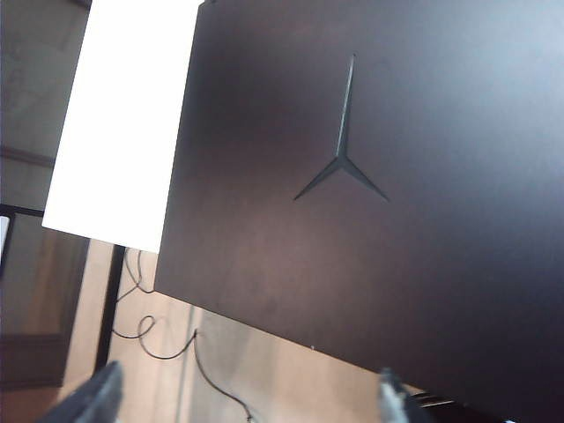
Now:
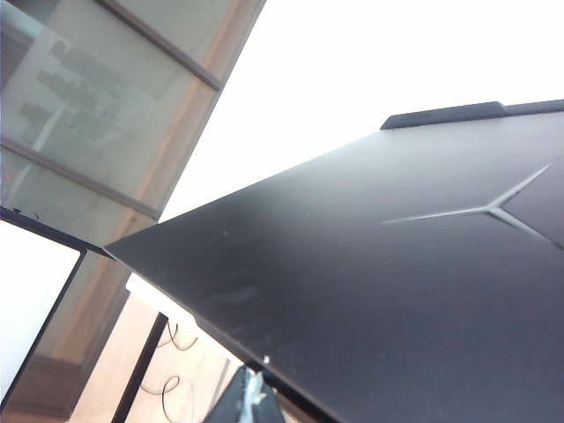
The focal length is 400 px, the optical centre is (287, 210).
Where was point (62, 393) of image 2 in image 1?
[48, 364]
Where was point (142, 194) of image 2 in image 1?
hidden
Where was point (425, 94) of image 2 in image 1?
out of view
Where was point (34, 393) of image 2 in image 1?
[20, 370]
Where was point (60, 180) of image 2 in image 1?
out of view
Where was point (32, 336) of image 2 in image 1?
out of view
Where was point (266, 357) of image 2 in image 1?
moved
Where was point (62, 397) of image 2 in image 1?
[49, 367]
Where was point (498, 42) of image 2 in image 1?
out of view
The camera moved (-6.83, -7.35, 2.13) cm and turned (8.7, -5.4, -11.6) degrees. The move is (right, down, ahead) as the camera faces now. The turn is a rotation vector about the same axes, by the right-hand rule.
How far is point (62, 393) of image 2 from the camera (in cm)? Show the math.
Same point in image 1: (48, 364)
Lens distortion: small
With the camera's turn undone = (48, 364) rotated by (-8.7, 5.4, 11.6) degrees = (52, 378)
Shift in y = 378 − 393 = -15 px
Pixels from centre = 378 − 210 = 168 px
Depth = (focal length × move down − pixels from centre × move ahead) ÷ shift = (400 × (-7.35) − 168 × 2.13) ÷ (-15) = (-2940 − 357.84) ÷ (-15) = -3297.84 ÷ (-15) = 219.9 cm
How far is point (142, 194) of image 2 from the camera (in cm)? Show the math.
Same point in image 1: hidden, so can't triangulate
Depth by eye ≈ 230.3 cm
